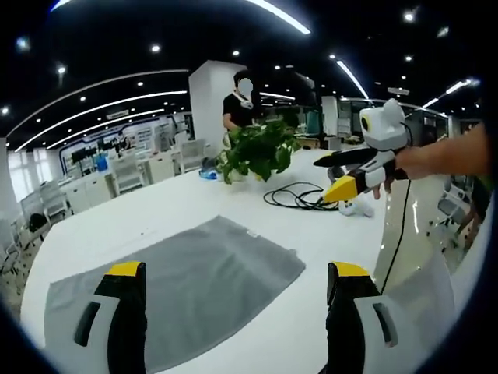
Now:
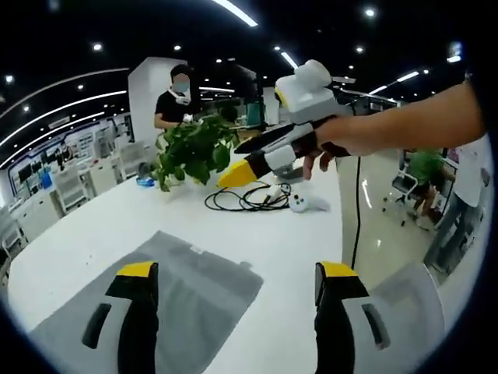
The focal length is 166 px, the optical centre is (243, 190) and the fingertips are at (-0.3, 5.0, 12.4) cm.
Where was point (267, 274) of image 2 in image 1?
[310, 261]
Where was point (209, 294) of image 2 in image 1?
[256, 270]
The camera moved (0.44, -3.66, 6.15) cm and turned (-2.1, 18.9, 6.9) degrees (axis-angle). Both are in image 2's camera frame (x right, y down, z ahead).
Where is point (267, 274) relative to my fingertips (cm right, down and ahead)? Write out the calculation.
Same point in image 1: (310, 261)
Lens distortion: significant, but it mostly cancels in the depth
Corrected for the turn = (310, 261) rotated by (2.1, -18.9, -6.9) degrees = (258, 244)
Parallax in y = 244 - 274 = -30 px
Pixels from centre = 244 - 190 = 54 px
Depth = (focal length × move down - pixels from centre × move ahead) / parallax = (166 × (-3.66) - 54 × 6.15) / (-30) = (-607.56 - 332.1) / (-30) = -939.66 / (-30) = 31.3 cm
Right of the camera ≈ 5.1 cm
Down from the camera ≈ 17.5 cm
Offset = (right, down, depth) - fingertips = (5.1, 17.5, 31.3) - (-0.3, 5.0, 12.4) = (5.4, 12.5, 18.9) cm
Would the fingertips close on that exact spot? no
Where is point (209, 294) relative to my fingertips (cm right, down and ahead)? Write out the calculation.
Same point in image 1: (256, 270)
Lens distortion: too large to triangulate
Estimated depth ≈ 26.7 cm
Right of the camera ≈ -6.4 cm
Down from the camera ≈ 20.0 cm
Offset = (right, down, depth) - fingertips = (-6.4, 20.0, 26.7) - (-0.3, 5.0, 12.4) = (-6.1, 15.0, 14.3) cm
Would the fingertips close on that exact spot? no
